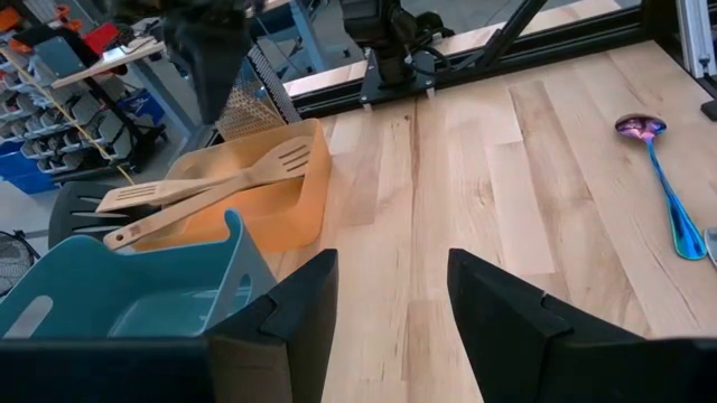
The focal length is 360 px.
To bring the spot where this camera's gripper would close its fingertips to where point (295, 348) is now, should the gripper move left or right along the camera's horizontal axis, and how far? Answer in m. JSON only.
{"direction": "left", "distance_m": 0.022}

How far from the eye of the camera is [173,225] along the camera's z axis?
0.469 metres

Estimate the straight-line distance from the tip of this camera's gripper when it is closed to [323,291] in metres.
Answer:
0.033

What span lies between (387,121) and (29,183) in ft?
12.115

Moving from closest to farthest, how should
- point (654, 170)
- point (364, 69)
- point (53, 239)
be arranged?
point (654, 170) < point (53, 239) < point (364, 69)

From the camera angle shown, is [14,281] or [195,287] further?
[14,281]

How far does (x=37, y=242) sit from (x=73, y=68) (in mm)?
1203

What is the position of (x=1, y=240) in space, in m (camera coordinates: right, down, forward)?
(-1.969, 0.194, 1.968)

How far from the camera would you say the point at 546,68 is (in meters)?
0.534

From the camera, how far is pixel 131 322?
1.479 ft

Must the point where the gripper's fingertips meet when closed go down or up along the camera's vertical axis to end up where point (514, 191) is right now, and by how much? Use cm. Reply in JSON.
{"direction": "up", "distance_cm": 3.3}

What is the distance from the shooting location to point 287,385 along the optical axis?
6.0cm

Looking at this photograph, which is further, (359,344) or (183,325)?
(183,325)

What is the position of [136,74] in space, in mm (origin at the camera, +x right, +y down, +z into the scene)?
(-1600, -926, 2551)

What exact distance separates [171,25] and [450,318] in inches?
13.84

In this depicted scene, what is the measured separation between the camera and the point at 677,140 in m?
0.374

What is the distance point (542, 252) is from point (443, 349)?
132 millimetres

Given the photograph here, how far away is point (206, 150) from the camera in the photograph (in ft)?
1.860

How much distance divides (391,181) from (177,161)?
34.9 cm

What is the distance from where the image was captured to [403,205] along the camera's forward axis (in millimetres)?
442

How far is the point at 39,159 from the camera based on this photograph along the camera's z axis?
2.815 m

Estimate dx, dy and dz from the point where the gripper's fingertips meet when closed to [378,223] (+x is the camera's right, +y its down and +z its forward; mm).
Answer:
(10, 3, 326)

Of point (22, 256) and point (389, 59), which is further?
point (22, 256)

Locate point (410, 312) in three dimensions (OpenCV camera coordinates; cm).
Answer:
(4.6, 10.2, 34.3)

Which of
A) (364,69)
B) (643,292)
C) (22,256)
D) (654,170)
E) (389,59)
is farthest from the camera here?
(22,256)

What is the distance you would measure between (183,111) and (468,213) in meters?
3.041

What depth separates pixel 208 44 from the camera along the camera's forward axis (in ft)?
1.000
